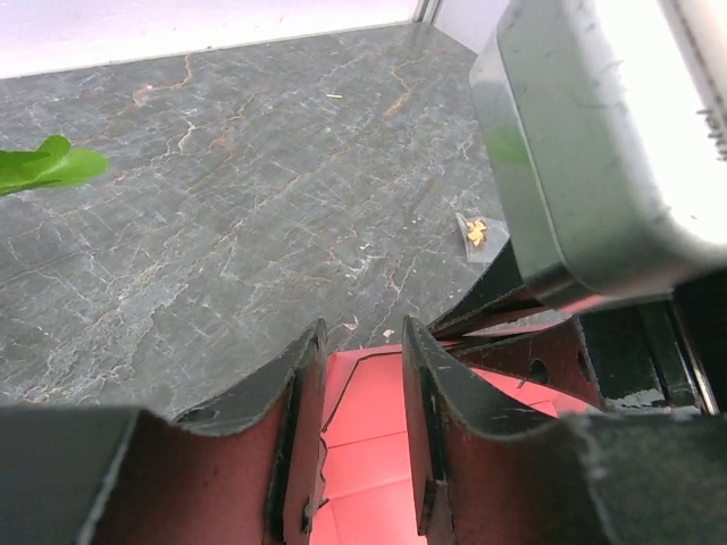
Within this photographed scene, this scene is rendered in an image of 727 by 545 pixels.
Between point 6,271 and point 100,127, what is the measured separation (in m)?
0.146

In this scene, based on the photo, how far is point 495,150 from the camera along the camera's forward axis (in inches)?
2.46

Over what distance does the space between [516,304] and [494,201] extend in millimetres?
297

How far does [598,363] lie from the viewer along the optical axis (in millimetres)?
95

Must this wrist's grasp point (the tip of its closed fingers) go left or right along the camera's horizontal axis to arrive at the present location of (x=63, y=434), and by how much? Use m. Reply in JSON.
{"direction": "left", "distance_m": 0.021}

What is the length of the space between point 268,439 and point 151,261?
24.3cm

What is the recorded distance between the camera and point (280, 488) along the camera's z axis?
7.4 centimetres

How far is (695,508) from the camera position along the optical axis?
0.097ft

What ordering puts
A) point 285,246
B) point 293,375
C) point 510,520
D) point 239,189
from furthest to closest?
point 239,189 > point 285,246 > point 293,375 > point 510,520

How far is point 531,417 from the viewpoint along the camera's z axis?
2.90 inches

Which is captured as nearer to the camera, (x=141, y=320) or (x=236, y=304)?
(x=141, y=320)

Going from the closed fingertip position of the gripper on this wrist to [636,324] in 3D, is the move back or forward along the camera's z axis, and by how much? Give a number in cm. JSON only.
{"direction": "back", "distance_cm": 5.6}

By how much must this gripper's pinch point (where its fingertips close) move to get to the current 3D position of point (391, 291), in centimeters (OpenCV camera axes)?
(1.7, -0.7, 16.6)

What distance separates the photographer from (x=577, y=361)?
0.109 metres

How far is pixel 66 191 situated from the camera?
0.956ft

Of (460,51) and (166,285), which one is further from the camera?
(460,51)

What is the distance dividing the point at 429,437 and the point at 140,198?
291mm

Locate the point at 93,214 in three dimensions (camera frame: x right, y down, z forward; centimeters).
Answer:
(-17.9, -3.9, 28.6)

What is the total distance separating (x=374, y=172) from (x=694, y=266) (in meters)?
0.374

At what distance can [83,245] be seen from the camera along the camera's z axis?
10.58 inches

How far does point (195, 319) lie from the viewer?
25.9cm

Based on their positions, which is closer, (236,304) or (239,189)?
(236,304)

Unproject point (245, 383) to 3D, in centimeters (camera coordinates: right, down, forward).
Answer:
(-2.6, 2.3, 9.3)

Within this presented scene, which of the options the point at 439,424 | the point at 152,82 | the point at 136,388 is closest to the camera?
the point at 439,424

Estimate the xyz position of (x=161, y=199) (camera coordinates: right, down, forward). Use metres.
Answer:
(-0.146, -0.052, 0.310)

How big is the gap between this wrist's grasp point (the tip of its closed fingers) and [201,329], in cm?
14.3

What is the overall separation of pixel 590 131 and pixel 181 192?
1.050 ft
